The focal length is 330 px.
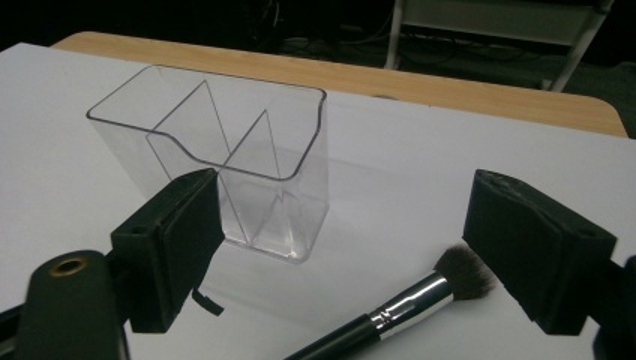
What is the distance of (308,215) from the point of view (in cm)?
20.3

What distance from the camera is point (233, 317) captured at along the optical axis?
0.671 feet

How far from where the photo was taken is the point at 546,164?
0.279 metres

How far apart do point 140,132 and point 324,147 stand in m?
0.104

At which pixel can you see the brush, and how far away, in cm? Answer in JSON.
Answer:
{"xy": [398, 305], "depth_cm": 18.5}

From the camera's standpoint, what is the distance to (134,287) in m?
0.068

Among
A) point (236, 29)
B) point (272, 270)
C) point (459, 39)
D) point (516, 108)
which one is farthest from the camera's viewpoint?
point (459, 39)

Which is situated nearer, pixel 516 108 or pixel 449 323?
pixel 449 323

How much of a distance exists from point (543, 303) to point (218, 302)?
18.7 centimetres

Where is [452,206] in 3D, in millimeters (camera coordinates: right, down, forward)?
(105, 21, 253)

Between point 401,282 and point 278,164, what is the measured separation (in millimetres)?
122

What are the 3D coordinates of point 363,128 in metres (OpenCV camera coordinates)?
(0.046, -0.051, 0.322)

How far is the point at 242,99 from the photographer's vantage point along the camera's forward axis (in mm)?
214

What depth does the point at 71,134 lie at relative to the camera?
0.339 m

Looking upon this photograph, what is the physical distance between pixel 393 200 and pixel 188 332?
0.562ft

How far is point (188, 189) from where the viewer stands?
0.083 m

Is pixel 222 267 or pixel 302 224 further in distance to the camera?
pixel 222 267

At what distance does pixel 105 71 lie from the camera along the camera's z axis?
0.423 meters
